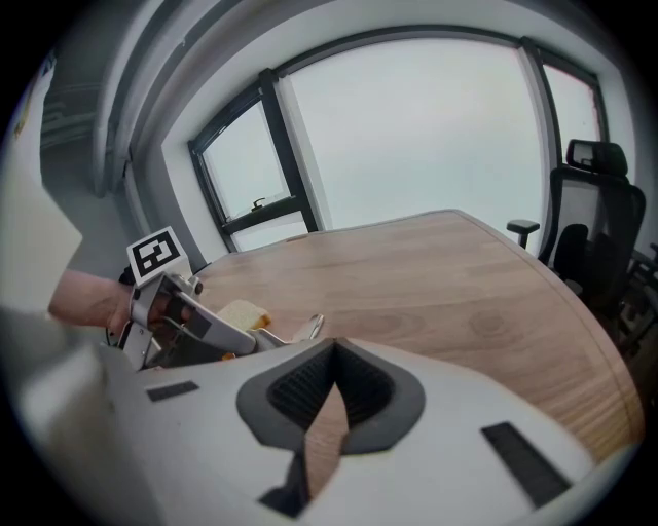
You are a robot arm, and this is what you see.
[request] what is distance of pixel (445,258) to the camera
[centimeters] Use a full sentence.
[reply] From the viewpoint of this photo, pixel (445,258) is 26.1 centimeters away.
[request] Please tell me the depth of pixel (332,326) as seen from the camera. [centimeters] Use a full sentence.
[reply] The z-distance from the camera to pixel (332,326) is 20.8 centimeters.
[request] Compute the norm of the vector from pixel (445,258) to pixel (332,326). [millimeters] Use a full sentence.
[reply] From pixel (445,258) to pixel (332,326) it is 246 millimeters.
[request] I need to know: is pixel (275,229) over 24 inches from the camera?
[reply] Yes
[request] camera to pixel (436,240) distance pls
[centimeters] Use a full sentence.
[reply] The estimated depth of pixel (436,240) from the camera is 32.8 centimeters.
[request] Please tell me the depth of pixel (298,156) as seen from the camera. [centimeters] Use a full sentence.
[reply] The distance from the camera to pixel (298,156) is 81.9 centimeters.
